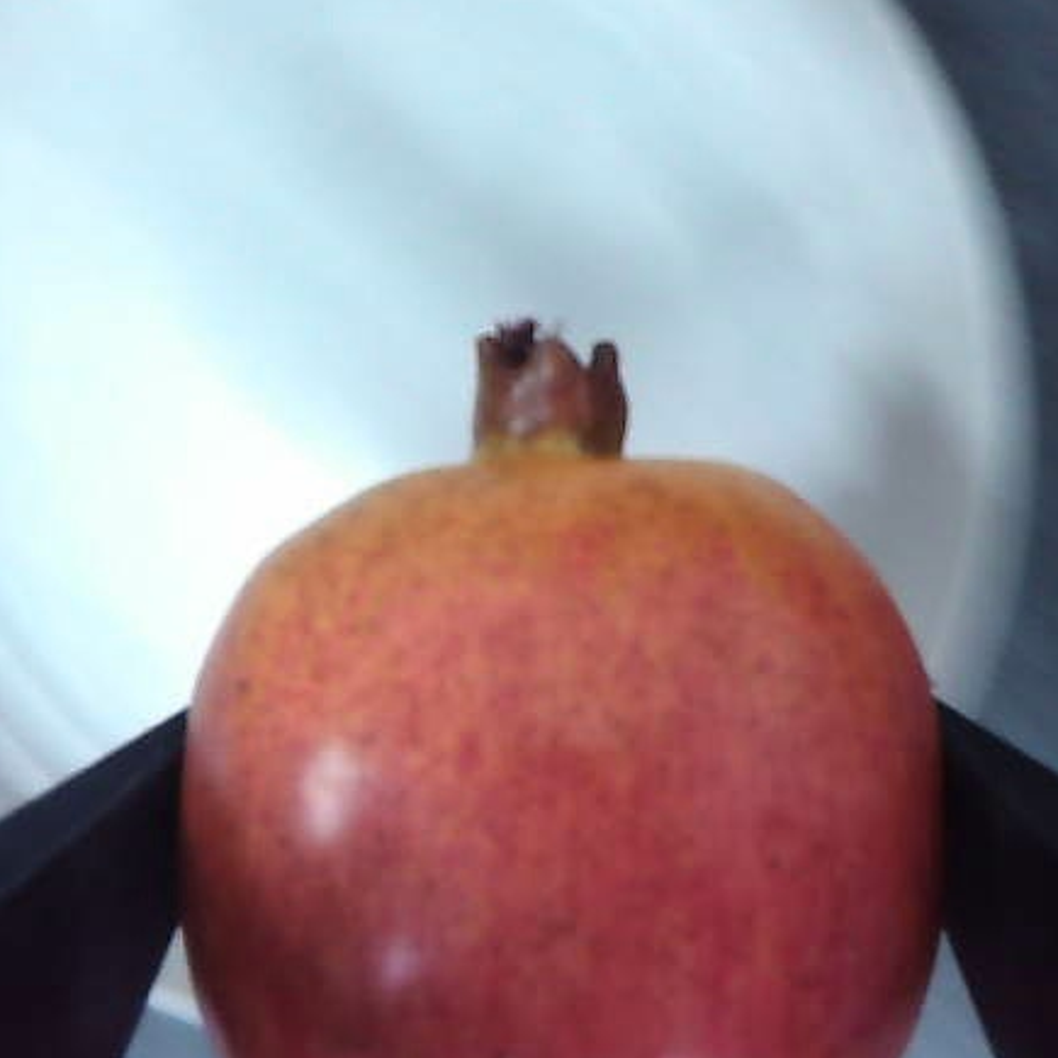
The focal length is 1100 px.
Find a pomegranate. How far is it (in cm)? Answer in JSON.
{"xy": [563, 740], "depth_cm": 8.6}
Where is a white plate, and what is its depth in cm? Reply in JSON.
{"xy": [156, 205], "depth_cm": 18.6}
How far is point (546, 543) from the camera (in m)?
0.10
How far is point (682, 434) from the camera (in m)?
0.18
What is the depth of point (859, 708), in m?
0.10
